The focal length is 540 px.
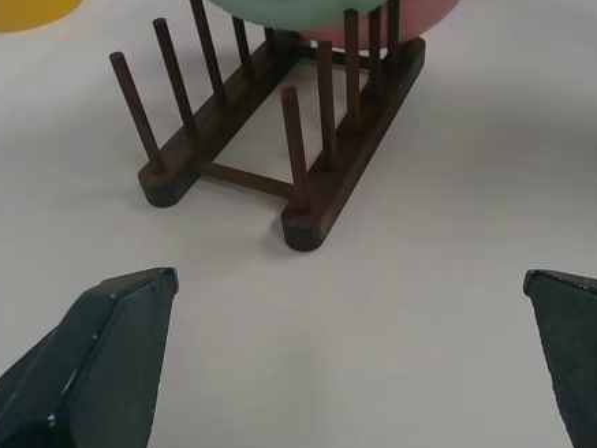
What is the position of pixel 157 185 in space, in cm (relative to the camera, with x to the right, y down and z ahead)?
(-7.6, -2.1, 29.4)

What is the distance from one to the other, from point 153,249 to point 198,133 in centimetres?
7.8

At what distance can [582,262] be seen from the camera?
255 millimetres

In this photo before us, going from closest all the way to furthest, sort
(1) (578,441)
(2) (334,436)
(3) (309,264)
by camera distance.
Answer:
(1) (578,441) → (2) (334,436) → (3) (309,264)

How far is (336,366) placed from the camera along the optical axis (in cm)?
22.8

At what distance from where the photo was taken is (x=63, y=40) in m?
0.450

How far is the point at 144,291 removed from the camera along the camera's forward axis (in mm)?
87

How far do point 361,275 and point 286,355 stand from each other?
0.181 feet

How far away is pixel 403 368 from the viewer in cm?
22.4

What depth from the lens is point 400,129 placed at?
1.091ft

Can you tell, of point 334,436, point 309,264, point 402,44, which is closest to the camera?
point 334,436

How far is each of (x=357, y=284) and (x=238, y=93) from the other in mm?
158

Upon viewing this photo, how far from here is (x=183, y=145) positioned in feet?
1.028

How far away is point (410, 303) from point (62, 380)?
201 millimetres

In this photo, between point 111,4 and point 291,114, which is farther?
point 111,4

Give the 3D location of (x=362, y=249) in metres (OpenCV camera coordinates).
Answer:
(0.032, 0.013, 0.272)

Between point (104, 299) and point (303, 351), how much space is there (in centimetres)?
16.6

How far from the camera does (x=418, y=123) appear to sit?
0.335 meters

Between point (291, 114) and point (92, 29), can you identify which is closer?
point (291, 114)

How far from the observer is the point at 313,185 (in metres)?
0.280

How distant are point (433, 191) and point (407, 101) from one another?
8.3 cm

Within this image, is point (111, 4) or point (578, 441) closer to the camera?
point (578, 441)

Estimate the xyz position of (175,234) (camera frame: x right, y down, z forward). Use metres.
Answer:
(-0.065, 0.006, 0.290)
